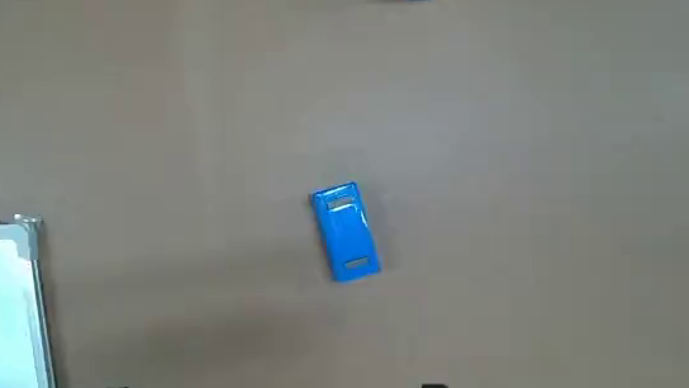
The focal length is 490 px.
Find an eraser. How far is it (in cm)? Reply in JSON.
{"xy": [346, 232], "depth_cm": 56.0}
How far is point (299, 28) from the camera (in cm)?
58.2
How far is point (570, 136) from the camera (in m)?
0.587
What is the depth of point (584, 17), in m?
0.581
